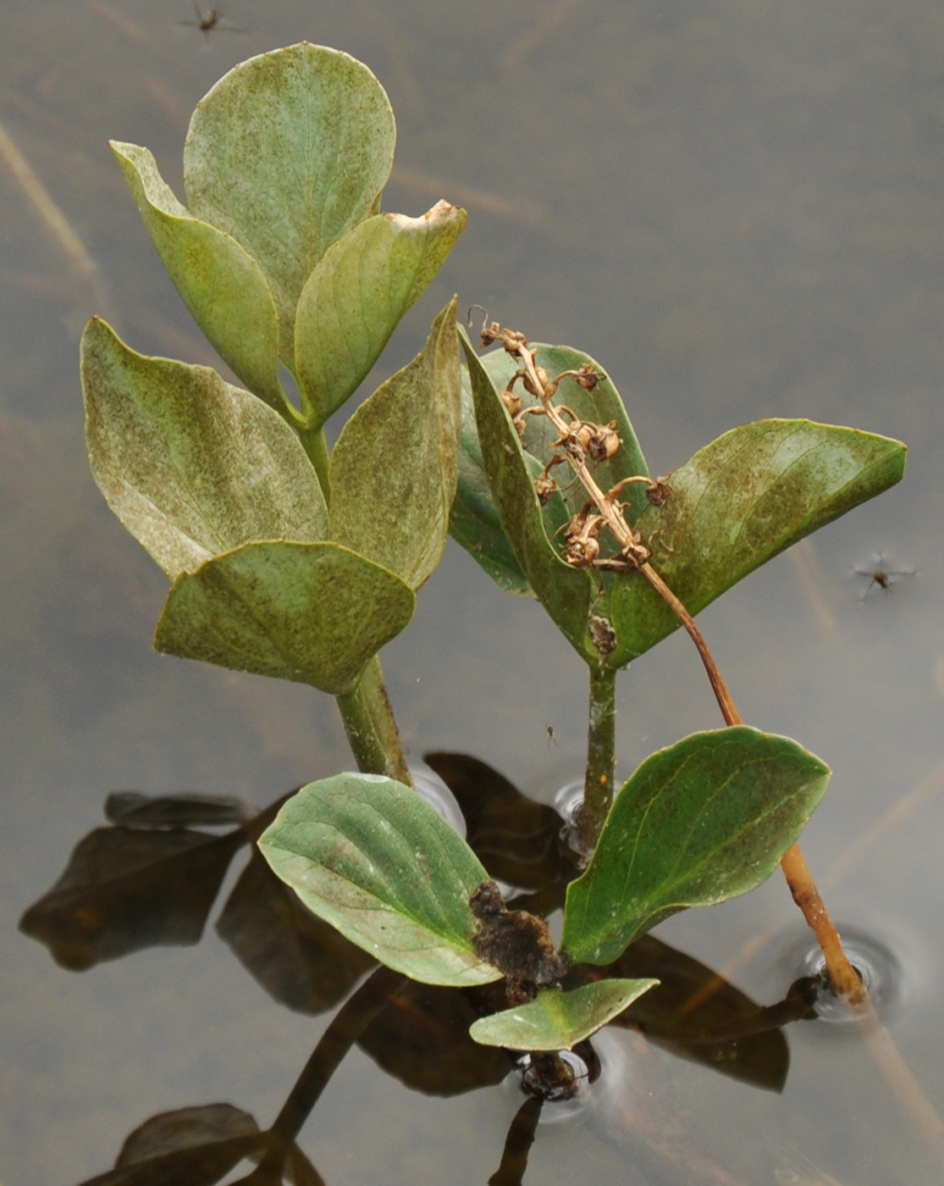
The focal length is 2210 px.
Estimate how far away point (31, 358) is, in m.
0.512
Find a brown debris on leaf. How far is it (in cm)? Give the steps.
Pixel: (515, 944)
Edges: (476, 889), (544, 984)
Size in the image = sqrt((544 - 476)^2 + (984 - 889)^2) = 117 px
Real size ≈ 2.0 cm
Distance = focal length * real size / size in the image = 2210 * 2.0 / 117 = 37.8 cm
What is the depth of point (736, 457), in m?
0.362
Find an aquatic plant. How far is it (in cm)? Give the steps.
Pixel: (388, 521)
Edges: (195, 115), (851, 998)
Size in the image = sqrt((851 - 195)^2 + (998 - 115)^2) = 1100 px
Real size ≈ 18.4 cm
Distance = focal length * real size / size in the image = 2210 * 18.4 / 1100 = 37.0 cm
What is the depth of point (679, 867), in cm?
35.5
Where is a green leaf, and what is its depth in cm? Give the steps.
Pixel: (528, 516)
Edges: (459, 335), (592, 663)
Size in the image = sqrt((592 - 459)^2 + (663 - 335)^2) = 354 px
Real size ≈ 5.9 cm
Distance = focal length * real size / size in the image = 2210 * 5.9 / 354 = 36.8 cm
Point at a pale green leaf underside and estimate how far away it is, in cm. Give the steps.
Pixel: (290, 162)
Edges: (284, 361), (312, 45)
Size in the image = sqrt((312 - 284)^2 + (361 - 45)^2) = 317 px
Real size ≈ 5.8 cm
Distance = focal length * real size / size in the image = 2210 * 5.8 / 317 = 40.4 cm
